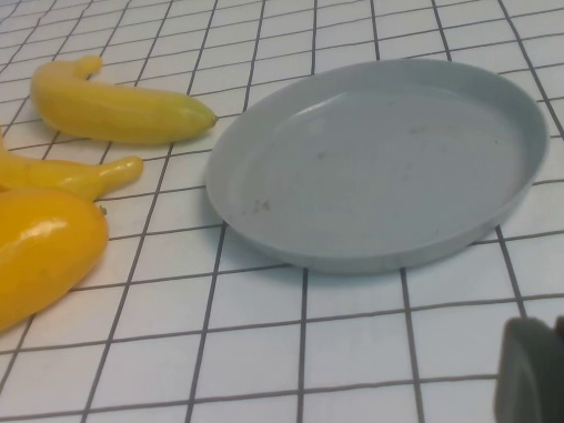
[request] Say whether the surface at column 388, row 386 sits closer to the lens than the surface at column 273, row 192 does. Reply YES or NO.
[reply] YES.
[request] Estimate how far from the lens the surface at column 298, row 283 is. A rough figure will do. Tell me briefly.
[reply] About 33cm.
[request] Estimate the extra distance from the camera to the surface at column 150, row 142 compared with the surface at column 314, row 394. A rough figure will do. Tell me briefly.
[reply] Just about 18cm.
[request] Which is closer to where the photo was taken from, the surface at column 369, row 312 or the surface at column 490, row 70? Tell me briefly.
[reply] The surface at column 369, row 312, I think.
